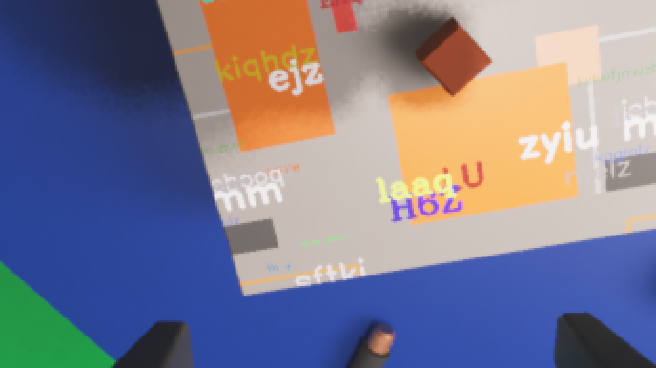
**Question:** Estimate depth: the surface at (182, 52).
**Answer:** around 26.0 centimetres

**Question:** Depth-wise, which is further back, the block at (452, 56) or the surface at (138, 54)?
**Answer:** the surface at (138, 54)

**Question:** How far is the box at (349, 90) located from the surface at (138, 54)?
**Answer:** around 13.5 centimetres

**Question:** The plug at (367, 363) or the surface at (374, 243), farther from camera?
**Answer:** the plug at (367, 363)

